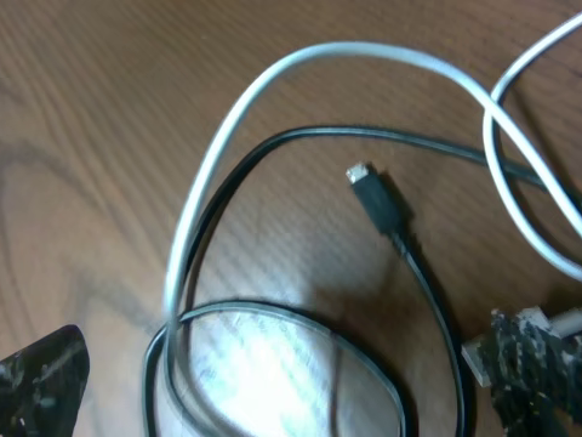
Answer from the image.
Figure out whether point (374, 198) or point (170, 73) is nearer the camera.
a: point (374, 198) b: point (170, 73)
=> a: point (374, 198)
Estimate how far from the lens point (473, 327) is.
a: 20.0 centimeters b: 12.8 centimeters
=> b: 12.8 centimeters
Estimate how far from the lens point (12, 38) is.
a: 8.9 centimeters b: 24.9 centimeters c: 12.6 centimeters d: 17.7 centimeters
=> b: 24.9 centimeters
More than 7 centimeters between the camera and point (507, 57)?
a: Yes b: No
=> a: Yes
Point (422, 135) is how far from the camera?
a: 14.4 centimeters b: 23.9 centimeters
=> a: 14.4 centimeters
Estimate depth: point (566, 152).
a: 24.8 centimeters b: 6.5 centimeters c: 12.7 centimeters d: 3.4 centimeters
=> c: 12.7 centimeters
